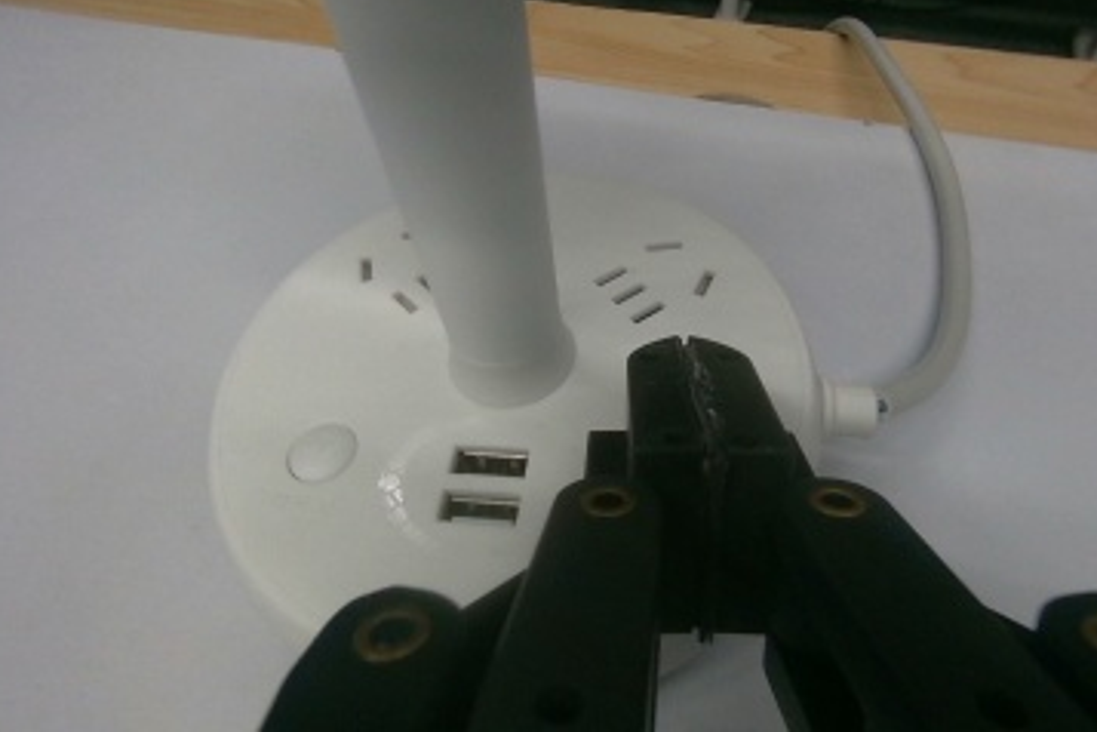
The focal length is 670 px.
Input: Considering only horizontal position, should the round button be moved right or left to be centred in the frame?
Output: right
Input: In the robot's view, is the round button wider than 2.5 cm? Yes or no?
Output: No.
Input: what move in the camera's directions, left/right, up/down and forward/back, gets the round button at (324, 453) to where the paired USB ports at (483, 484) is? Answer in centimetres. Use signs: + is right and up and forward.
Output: 3.0, -0.5, -0.5
